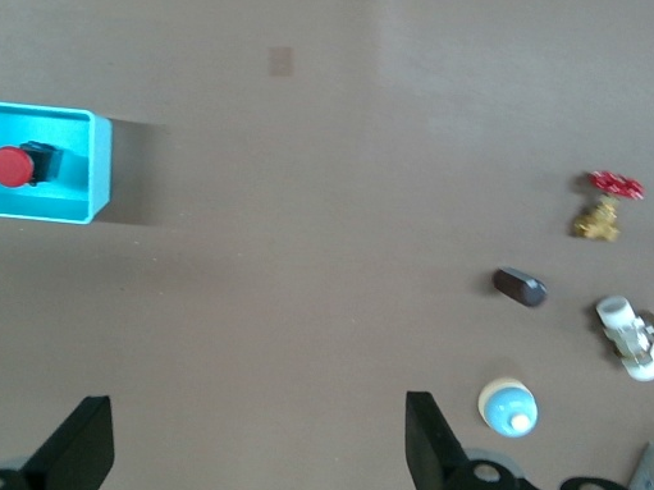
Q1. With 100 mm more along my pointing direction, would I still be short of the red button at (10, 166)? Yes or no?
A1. yes

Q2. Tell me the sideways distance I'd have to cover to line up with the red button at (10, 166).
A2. left by 251 mm

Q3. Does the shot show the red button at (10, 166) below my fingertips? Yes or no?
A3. no

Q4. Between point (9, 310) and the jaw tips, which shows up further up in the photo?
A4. point (9, 310)

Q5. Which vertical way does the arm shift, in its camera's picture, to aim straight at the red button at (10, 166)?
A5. up

